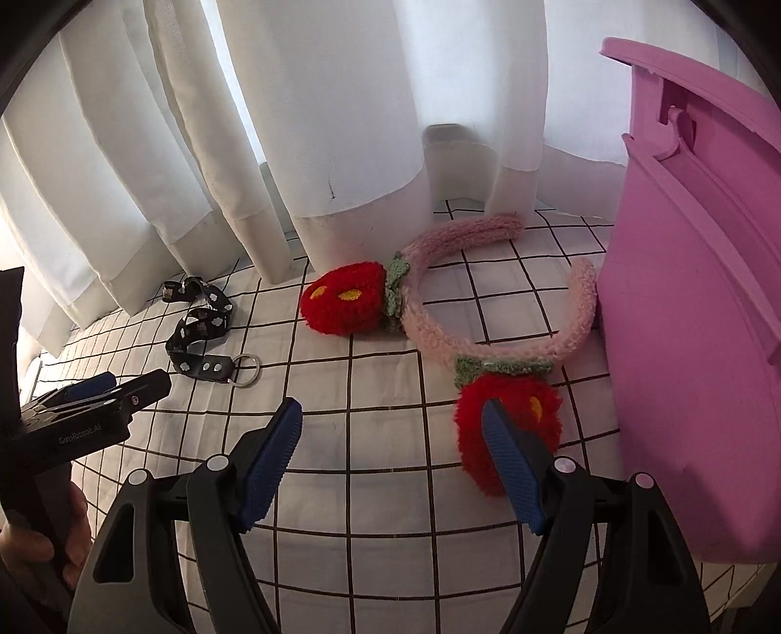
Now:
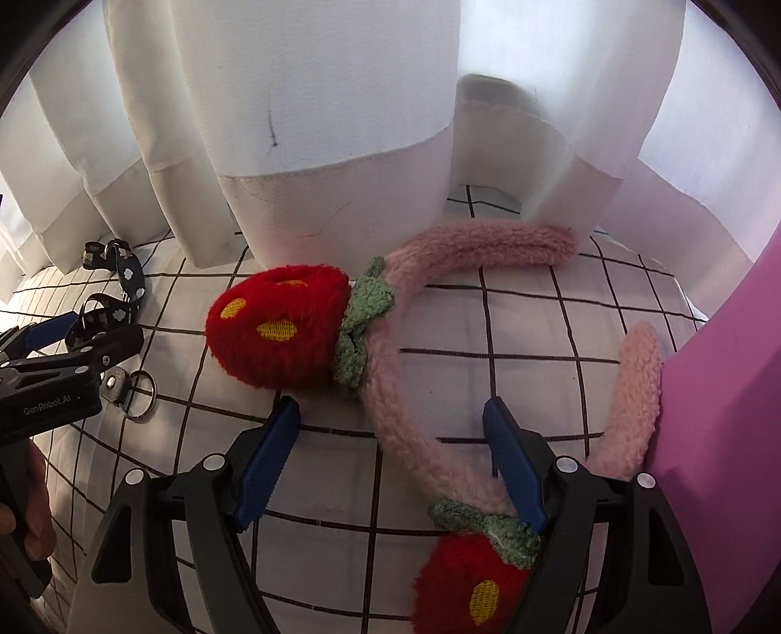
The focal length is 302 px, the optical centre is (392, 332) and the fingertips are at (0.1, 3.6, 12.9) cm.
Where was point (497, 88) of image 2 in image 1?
[449, 130]
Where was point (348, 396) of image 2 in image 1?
[395, 328]
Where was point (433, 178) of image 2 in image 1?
[421, 201]
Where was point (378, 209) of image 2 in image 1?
[392, 225]
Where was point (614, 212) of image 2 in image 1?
[552, 192]
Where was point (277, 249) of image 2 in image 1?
[336, 258]
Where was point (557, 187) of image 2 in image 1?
[497, 187]
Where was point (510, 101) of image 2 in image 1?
[459, 137]
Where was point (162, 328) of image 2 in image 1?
[253, 325]
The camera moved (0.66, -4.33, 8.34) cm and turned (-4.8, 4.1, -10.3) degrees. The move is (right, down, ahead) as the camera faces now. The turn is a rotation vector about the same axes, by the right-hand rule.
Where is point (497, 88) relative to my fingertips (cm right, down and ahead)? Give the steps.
In image 1: (449, 130)
Lens distortion: too large to triangulate
Depth ≈ 12.0 cm
Right of the camera ≈ 5.9 cm
Down from the camera ≈ -13.7 cm
Offset = (right, down, depth) − fingertips = (5.9, -13.7, 12.0) − (0.1, 3.6, 12.9) = (5.8, -17.3, -0.9) cm
Between the fingers? no
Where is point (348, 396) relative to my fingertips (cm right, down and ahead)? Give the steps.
In image 1: (395, 328)
Lens distortion: small
Without the rotation = (395, 328) rotated by (4.8, -4.1, 10.3) degrees = (376, 301)
Disparity in y = 301 − 396 = -95 px
Pixels from centre = 301 − 332 = -31 px
Depth = (focal length × move down − pixels from centre × move ahead) ÷ disparity = (302 × (-4.33) − (-31) × 8.34) ÷ (-95) = (-1307.66 − (-258.54)) ÷ (-95) = -1049.12 ÷ (-95) = 11.0 cm
Right of the camera = (x − centre x) × depth ÷ focal length = (348 − 392) × 11.0 ÷ 302 = -1.6 cm
Down from the camera = (y − centre y) × depth ÷ focal length = (396 − 332) × 11.0 ÷ 302 = 2.3 cm
Offset = (right, down, depth) − fingertips = (-1.6, 2.3, 11.0) − (0.1, 3.6, 12.9) = (-1.7, -1.3, -1.9) cm
Between the fingers? maybe
